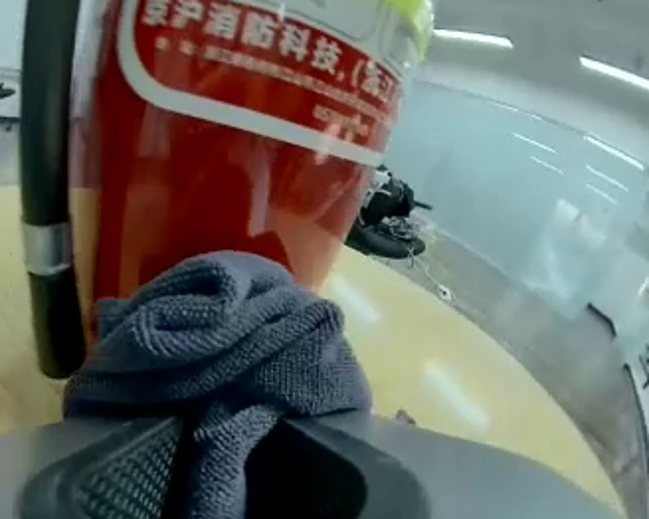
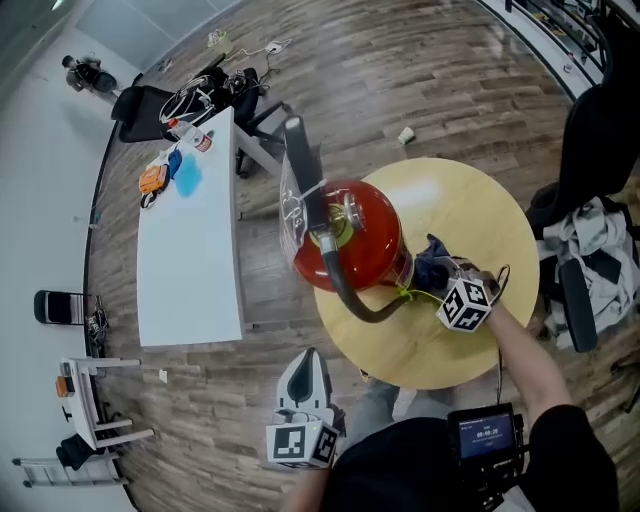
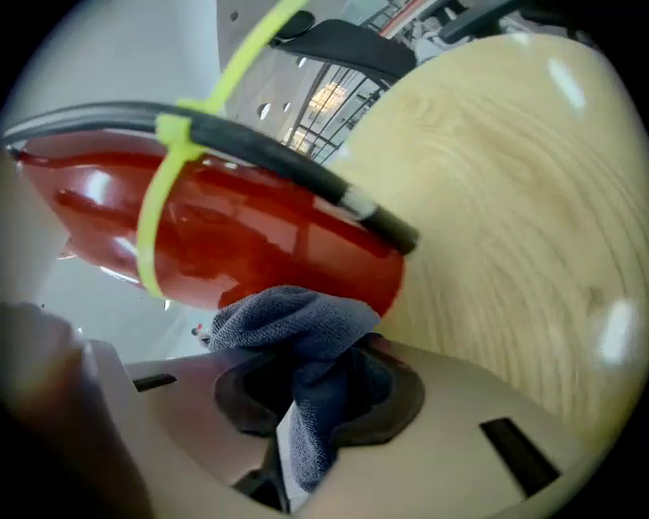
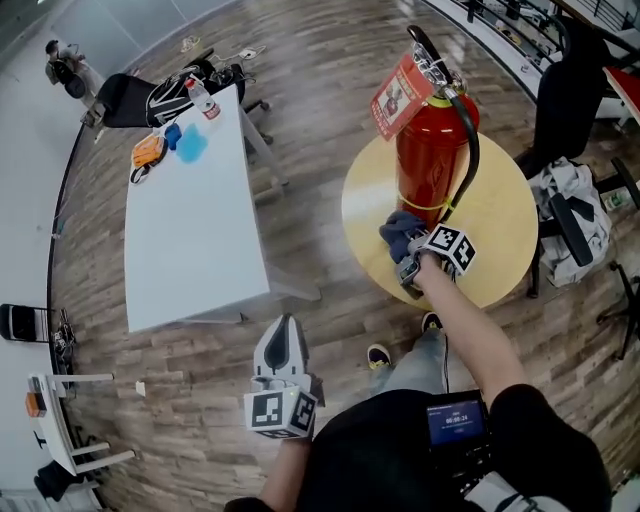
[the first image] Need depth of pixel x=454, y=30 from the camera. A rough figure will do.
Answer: It's about 3.9 metres away.
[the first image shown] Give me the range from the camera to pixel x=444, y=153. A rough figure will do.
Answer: It's 5.3 metres away.
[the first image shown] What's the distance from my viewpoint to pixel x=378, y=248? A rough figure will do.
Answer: About 1.5 metres from the camera.
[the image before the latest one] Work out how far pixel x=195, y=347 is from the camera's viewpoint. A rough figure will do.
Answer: It's roughly 3.6 metres from the lens.
